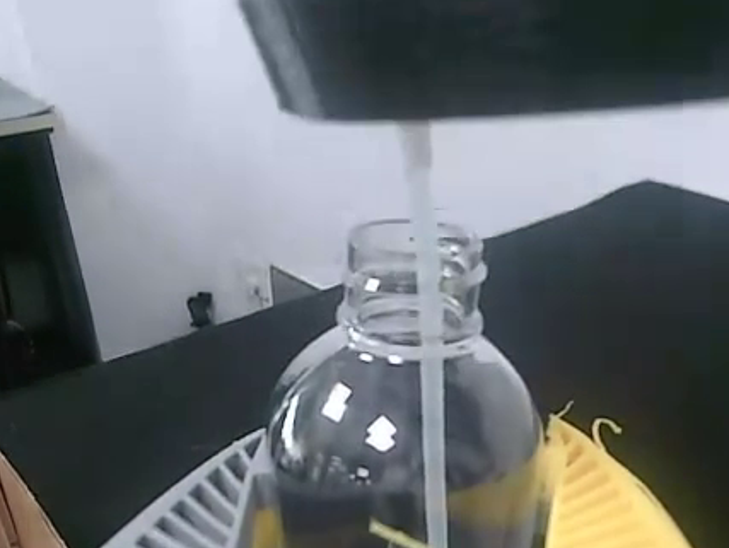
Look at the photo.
What's the camera depth reading for the dip tube seen at (427, 424), in cm? Round it. 11cm.
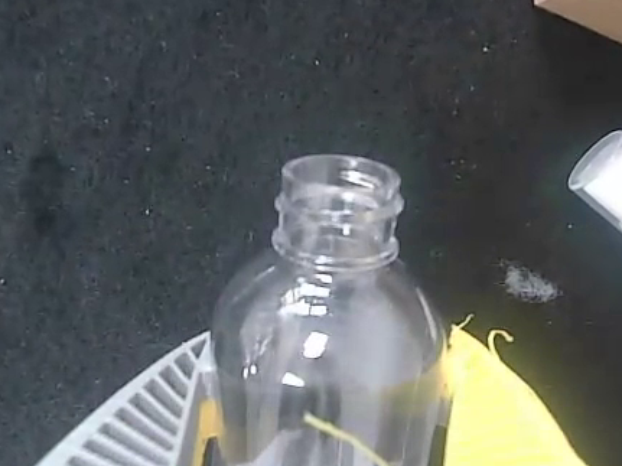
What's the camera depth reading for point (567, 23), in cm? Round it. 16cm.
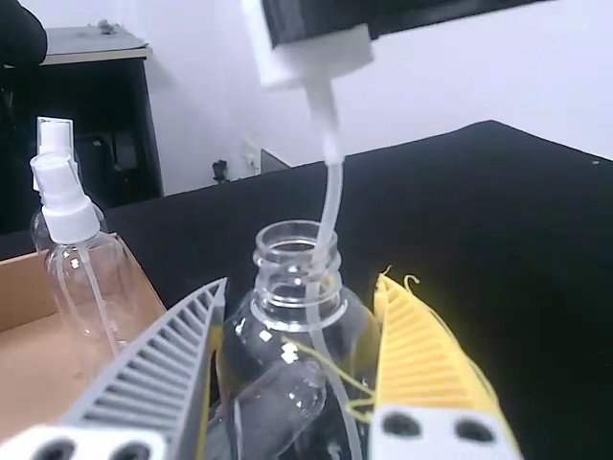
What's the camera depth reading for point (243, 194), in cm? Round it. 58cm.
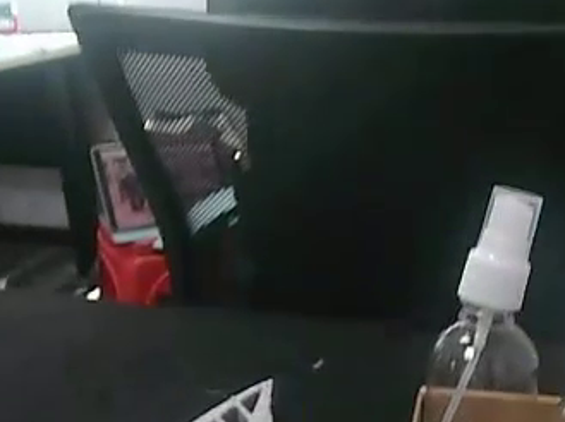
What's the camera depth reading for point (371, 263), in cm? Round it. 68cm.
